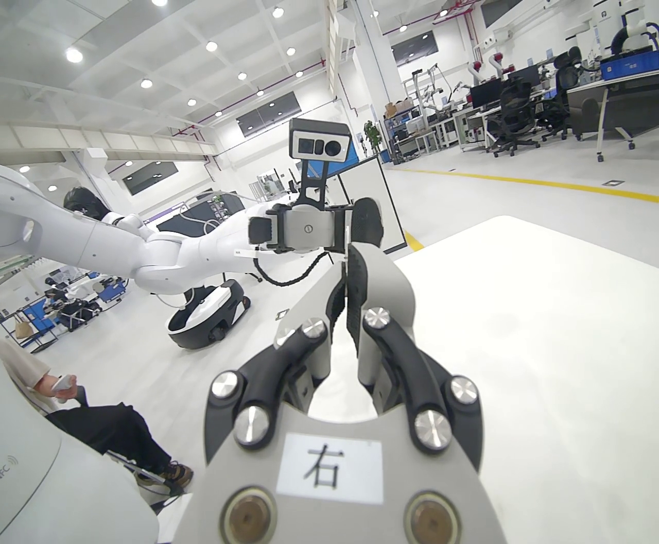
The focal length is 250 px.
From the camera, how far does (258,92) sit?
6389 mm

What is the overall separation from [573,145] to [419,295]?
3.809 m

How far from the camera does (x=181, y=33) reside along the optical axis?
12.592ft

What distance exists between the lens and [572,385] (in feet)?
0.779

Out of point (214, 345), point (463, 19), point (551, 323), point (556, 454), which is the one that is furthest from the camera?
point (463, 19)

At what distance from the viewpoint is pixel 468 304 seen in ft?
1.349

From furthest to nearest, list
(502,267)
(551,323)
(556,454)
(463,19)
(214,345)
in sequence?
(463,19) → (214,345) → (502,267) → (551,323) → (556,454)

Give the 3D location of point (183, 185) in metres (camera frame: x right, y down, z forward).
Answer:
(-4.031, -1.976, 6.581)

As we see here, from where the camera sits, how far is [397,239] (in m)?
2.303

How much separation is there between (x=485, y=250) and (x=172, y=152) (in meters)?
7.862

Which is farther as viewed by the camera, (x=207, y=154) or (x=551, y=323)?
(x=207, y=154)

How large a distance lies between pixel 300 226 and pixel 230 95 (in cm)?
789.5

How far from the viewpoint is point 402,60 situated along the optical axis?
625.6cm

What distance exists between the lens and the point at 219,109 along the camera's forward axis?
21.008ft

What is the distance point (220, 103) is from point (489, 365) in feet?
26.521

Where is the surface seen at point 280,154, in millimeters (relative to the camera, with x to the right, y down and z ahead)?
(-1340, -2810, 6654)

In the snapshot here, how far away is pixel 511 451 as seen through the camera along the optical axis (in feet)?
0.710

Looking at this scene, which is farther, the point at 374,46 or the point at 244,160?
the point at 244,160

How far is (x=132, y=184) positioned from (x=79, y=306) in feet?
11.368

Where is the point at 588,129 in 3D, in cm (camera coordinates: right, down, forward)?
(291.9, -143.3, 251.4)

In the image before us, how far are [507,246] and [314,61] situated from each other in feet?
26.139

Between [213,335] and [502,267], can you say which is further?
[213,335]

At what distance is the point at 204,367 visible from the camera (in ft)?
6.764
